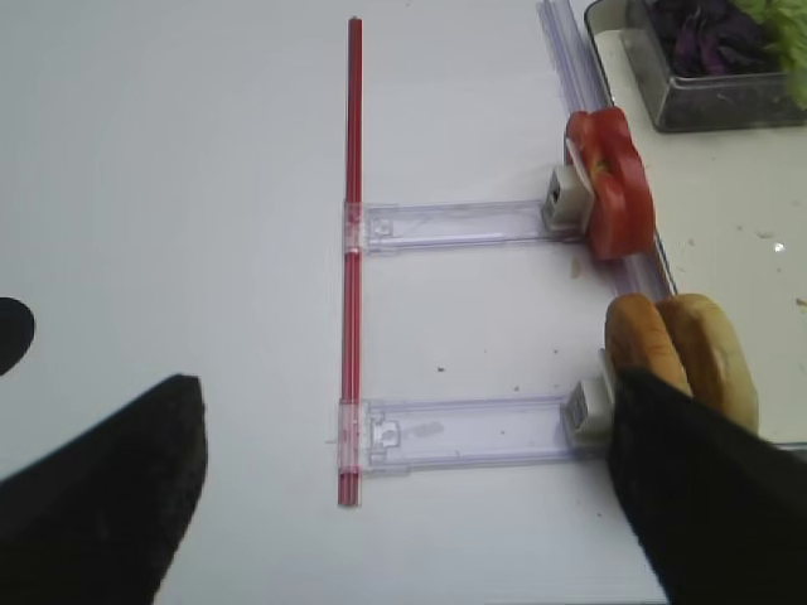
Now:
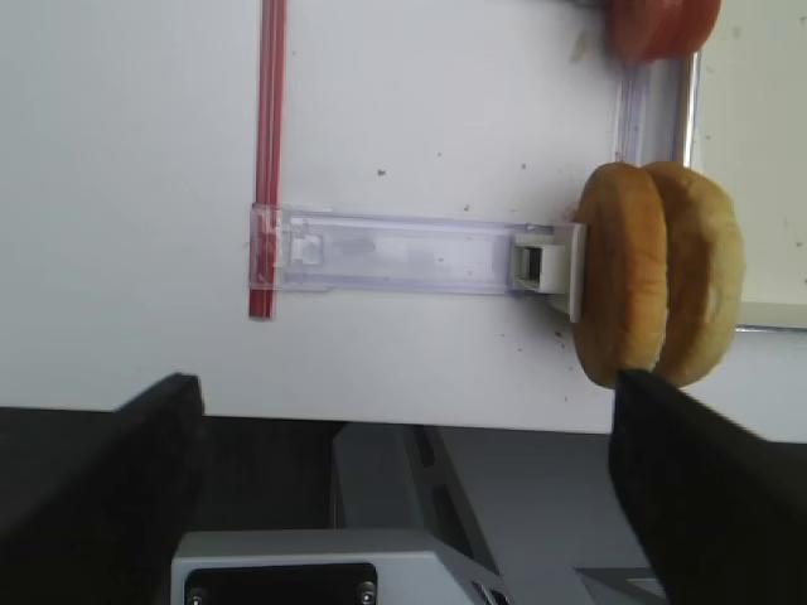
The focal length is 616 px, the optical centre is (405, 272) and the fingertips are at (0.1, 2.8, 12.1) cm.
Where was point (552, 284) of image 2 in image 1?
[595, 407]
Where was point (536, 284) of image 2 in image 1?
[585, 420]
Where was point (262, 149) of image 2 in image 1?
[347, 362]
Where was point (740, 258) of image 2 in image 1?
[726, 322]
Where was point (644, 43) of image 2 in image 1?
[609, 240]
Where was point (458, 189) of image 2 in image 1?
[506, 375]
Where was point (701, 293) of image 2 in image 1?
[710, 357]
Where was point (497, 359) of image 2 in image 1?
[577, 525]
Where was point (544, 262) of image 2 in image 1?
[586, 396]
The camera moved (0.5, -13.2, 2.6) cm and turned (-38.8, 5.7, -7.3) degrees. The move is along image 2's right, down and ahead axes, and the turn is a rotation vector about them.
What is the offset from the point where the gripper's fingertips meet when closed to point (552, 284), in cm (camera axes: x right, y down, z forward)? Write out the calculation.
Same point in image 1: (595, 407)
Lens distortion: small
With the camera's turn undone = (595, 407) rotated by (38.8, -5.7, 7.3) degrees = (548, -9)
Shift in y = -9 - 284 = -293 px
Pixels from centre = -9 - 272 = -281 px
Depth = (focal length × move down - pixels from centre × move ahead) / shift = (616 × (-13.2) - (-281) × 2.6) / (-293) = (-8131.2 - (-730.6)) / (-293) = -7400.6 / (-293) = 25.3 cm
Right of the camera = (x - centre x) × depth / focal length = (552 - 405) × 25.3 / 616 = 6.0 cm
Down from the camera = (y - centre y) × depth / focal length = (284 - 272) × 25.3 / 616 = 0.5 cm
Offset = (right, down, depth) - fingertips = (6.0, 0.5, 25.3) - (0.1, 2.8, 12.1) = (5.9, -2.3, 13.2) cm
Is that point where the fingertips would close? no
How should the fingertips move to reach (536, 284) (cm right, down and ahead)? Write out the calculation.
Same point in image 1: (585, 420)
Lens distortion: small
With the camera's turn undone = (585, 420) rotated by (38.8, -5.7, 7.3) degrees = (535, 3)
Shift in y = 3 - 284 = -281 px
Pixels from centre = 3 - 272 = -269 px
Depth = (focal length × move down - pixels from centre × move ahead) / shift = (616 × (-13.2) - (-269) × 2.6) / (-281) = (-8131.2 - (-699.4)) / (-281) = -7431.8 / (-281) = 26.4 cm
Right of the camera = (x - centre x) × depth / focal length = (536 - 405) × 26.4 / 616 = 5.6 cm
Down from the camera = (y - centre y) × depth / focal length = (284 - 272) × 26.4 / 616 = 0.5 cm
Offset = (right, down, depth) - fingertips = (5.6, 0.5, 26.4) - (0.1, 2.8, 12.1) = (5.5, -2.3, 14.3) cm
Is that point where the fingertips would close? no
